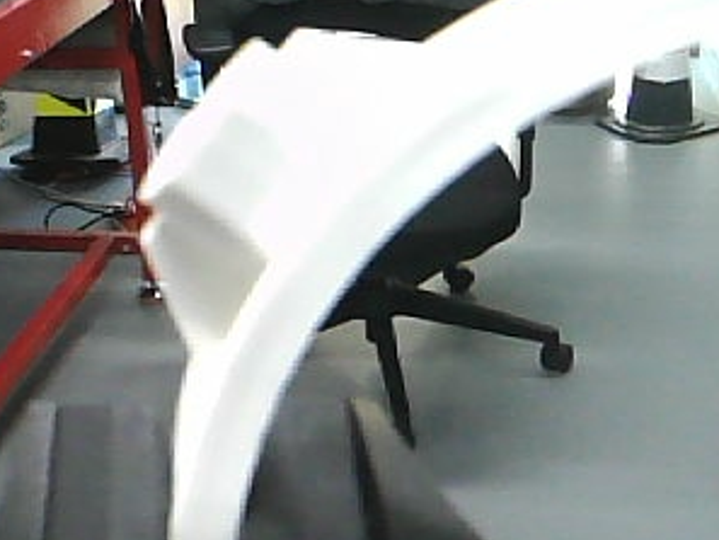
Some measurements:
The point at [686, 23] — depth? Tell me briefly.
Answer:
That's 8.9 centimetres.
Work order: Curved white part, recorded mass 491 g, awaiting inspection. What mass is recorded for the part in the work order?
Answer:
The recorded mass is 491 g.
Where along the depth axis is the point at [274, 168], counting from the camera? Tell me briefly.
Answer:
9.9 centimetres.
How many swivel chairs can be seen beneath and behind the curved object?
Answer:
One swivel chair can be seen.
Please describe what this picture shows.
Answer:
The picture shows a curved white object with an angular thicker section close to the camera, in front of a dark chair and a red metal frame on a grey floor.
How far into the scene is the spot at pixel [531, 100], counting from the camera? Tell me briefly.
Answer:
It's roughly 9.1 centimetres from the lens.
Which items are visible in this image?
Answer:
A curved white object, a black swivel chair, a red metal frame, dark-based floor markers, some cables and dark gripper parts are visible.
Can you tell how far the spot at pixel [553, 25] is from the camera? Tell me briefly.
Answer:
Its depth is about 9.2 centimetres.
